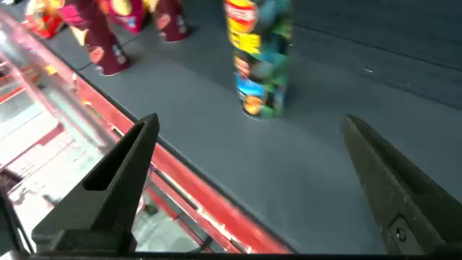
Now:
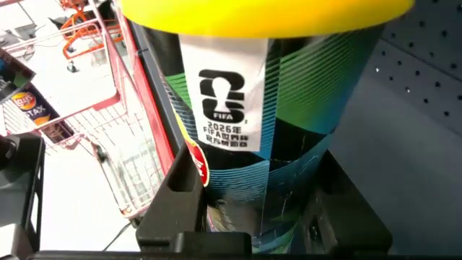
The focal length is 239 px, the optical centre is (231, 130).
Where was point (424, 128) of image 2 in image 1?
[293, 59]
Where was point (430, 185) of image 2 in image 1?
[301, 87]
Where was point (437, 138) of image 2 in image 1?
[300, 62]
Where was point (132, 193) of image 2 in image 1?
hidden
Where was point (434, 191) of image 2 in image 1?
[303, 89]
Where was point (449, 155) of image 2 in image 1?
[307, 69]
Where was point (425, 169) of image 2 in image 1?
[297, 80]
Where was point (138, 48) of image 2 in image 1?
[74, 69]
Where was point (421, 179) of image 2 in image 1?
[296, 86]
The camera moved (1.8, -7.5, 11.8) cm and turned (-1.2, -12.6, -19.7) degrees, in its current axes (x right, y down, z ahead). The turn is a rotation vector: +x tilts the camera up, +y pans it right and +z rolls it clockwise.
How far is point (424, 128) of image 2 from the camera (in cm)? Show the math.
Same point in image 1: (293, 59)
Lens distortion: small
With the camera's turn undone = (293, 59) rotated by (1.2, 12.6, 19.7) degrees = (377, 84)
Parallax in x = 377 − 424 = -47 px
Pixels from centre = 377 − 231 = 146 px
Depth = (focal length × move right − pixels from centre × move ahead) ÷ parallax = (239 × 1.8 − 146 × 11.8) ÷ (-47) = (430.2 − 1722.8) ÷ (-47) = -1292.6 ÷ (-47) = 27.5 cm
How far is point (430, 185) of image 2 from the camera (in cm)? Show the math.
Same point in image 1: (301, 87)
Lens distortion: small
With the camera's turn undone = (301, 87) rotated by (1.2, 12.6, 19.7) degrees = (375, 116)
Parallax in y = 116 − 185 = -69 px
Pixels from centre = 116 − 130 = -14 px
Depth = (focal length × move down − pixels from centre × move ahead) ÷ parallax = (239 × (-7.5) − (-14) × 11.8) ÷ (-69) = (-1792.5 − (-165.2)) ÷ (-69) = -1627.3 ÷ (-69) = 23.6 cm
